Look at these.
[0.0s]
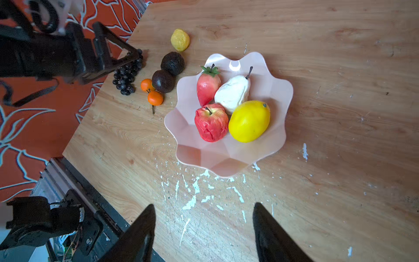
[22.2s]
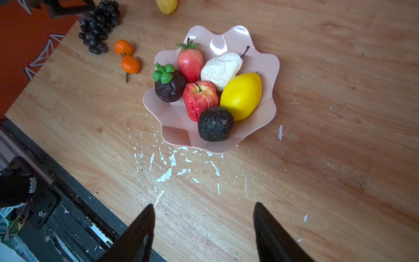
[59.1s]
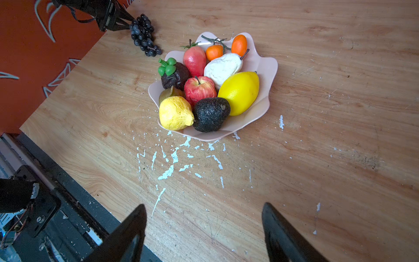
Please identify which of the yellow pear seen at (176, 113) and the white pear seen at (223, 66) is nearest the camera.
the yellow pear
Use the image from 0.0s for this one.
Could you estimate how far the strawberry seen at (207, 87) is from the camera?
0.305 m
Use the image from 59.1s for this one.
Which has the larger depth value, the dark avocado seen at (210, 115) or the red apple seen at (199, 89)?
the red apple
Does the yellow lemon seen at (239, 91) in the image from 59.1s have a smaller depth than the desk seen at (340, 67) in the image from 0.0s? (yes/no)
yes
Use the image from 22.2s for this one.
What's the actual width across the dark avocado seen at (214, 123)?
0.057 m
